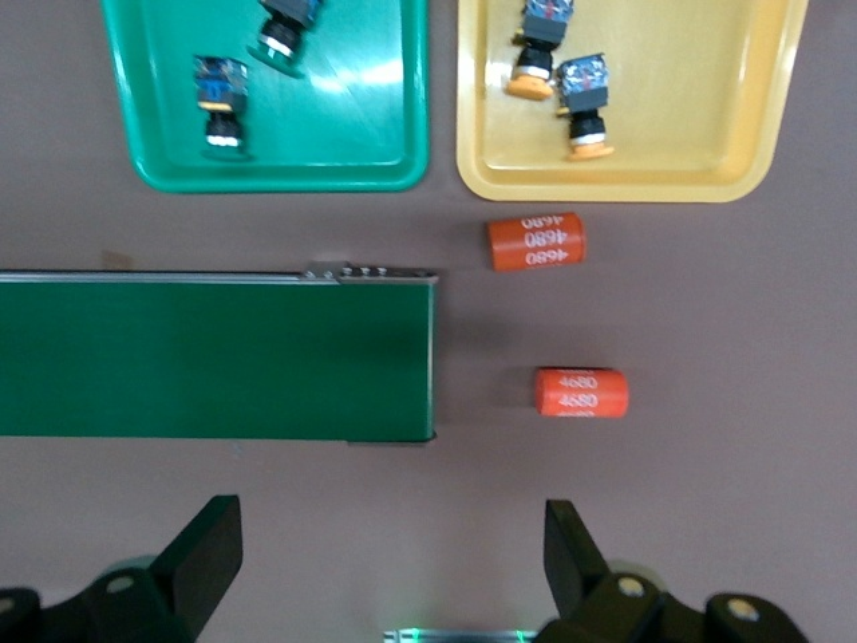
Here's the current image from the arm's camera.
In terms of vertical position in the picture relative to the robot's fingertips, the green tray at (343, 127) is further up.
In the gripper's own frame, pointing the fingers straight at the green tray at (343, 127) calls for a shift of 6 centimetres left and 20 centimetres up.
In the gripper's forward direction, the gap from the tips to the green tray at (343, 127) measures 31 centimetres.
